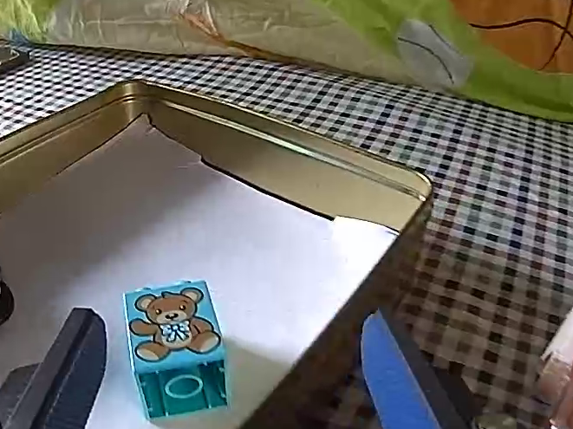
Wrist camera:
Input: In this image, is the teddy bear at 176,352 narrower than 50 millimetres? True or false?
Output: True
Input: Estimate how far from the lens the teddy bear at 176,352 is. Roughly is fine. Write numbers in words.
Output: One hundred sixty-six millimetres
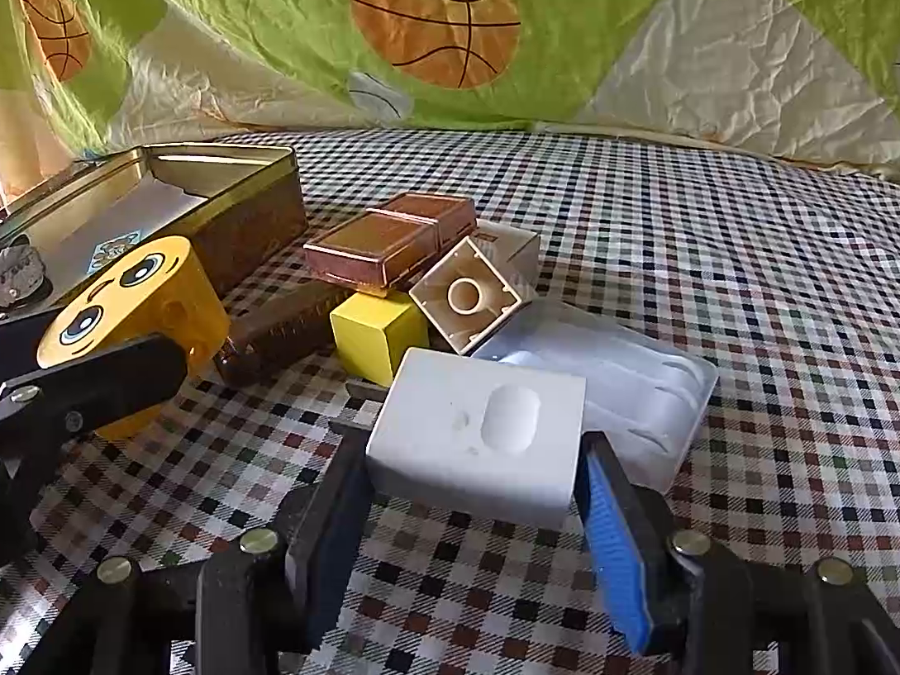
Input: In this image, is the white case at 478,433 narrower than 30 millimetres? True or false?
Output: False
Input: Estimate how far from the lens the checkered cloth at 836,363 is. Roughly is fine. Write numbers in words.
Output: One hundred ninety-four millimetres
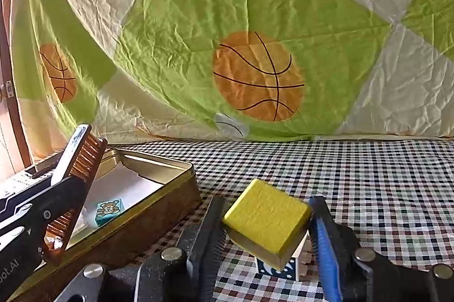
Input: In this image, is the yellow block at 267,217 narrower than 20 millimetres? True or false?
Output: False
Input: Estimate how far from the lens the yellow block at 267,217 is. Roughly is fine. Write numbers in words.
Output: Ninety-nine millimetres
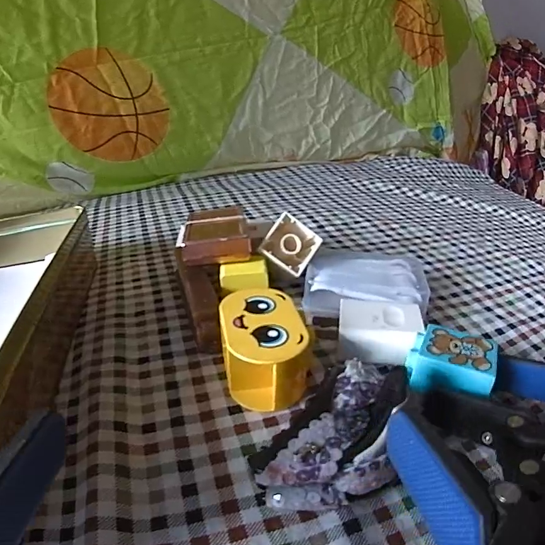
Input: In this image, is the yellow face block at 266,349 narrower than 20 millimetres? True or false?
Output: False
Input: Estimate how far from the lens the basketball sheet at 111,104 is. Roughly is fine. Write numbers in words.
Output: Four hundred twenty-three millimetres
